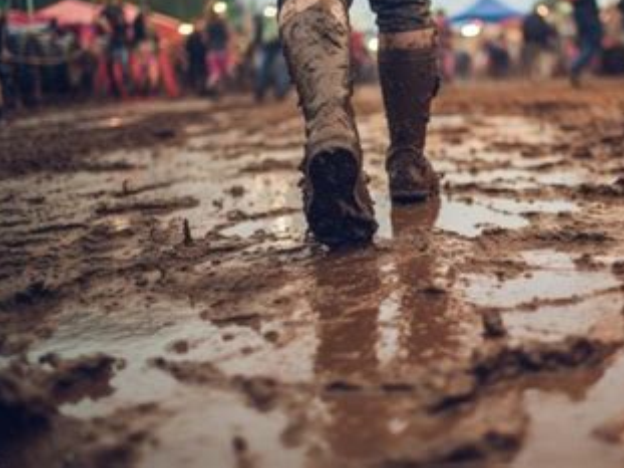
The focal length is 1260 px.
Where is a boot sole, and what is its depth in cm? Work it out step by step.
Pixel: (338, 199)
Edge pixels: (328, 149), (348, 244)
Size in the image = sqrt((348 - 328)^2 + (244 - 149)^2) = 97 px
True size ≈ 14.7 cm
Distance = focal length * true size / size in the image = 1260 * 14.7 / 97 = 190.9 cm
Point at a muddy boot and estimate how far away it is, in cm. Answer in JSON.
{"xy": [328, 119], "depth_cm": 193.9}
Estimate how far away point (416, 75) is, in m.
2.362
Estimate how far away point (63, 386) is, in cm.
149.8
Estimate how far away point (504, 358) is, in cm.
148.5
